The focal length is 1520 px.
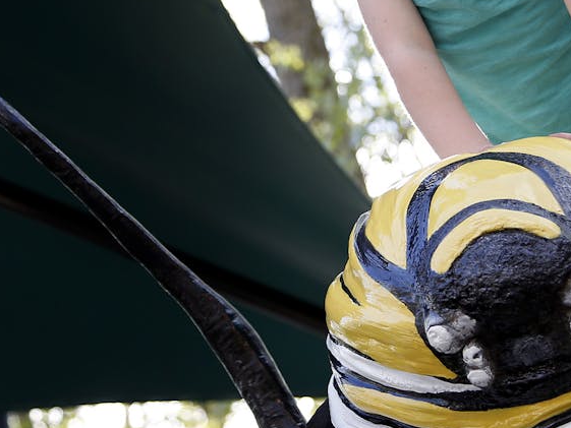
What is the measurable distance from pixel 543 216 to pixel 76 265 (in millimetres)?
1419

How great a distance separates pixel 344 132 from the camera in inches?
222

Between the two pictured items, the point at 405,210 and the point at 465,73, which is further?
the point at 465,73

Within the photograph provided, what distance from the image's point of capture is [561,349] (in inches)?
25.5

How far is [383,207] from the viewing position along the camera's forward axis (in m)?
0.72

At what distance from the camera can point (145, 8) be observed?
184 centimetres

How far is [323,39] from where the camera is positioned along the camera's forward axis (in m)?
5.97

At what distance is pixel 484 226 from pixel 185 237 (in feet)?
4.41

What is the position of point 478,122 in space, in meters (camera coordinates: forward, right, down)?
(1.20, 0.15, -0.07)

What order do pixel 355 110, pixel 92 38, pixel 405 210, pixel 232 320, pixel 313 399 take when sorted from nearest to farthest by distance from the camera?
pixel 405 210 → pixel 232 320 → pixel 92 38 → pixel 313 399 → pixel 355 110

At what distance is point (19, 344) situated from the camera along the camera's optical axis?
2.06 m

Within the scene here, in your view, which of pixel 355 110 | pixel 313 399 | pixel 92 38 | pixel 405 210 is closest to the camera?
pixel 405 210

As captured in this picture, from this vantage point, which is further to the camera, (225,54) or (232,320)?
(225,54)

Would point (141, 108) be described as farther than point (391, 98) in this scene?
No

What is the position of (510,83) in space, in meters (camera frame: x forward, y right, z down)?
(1.11, 0.16, -0.09)

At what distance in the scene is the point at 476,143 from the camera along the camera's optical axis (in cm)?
105

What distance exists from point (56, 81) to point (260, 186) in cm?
31

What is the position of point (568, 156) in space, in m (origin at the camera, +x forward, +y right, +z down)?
(0.70, 0.13, -0.03)

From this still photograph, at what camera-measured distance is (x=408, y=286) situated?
2.20ft

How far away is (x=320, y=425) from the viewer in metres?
0.74

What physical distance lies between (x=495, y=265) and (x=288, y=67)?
517cm

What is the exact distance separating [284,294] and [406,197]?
1014mm

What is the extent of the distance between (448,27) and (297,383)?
3.49 feet
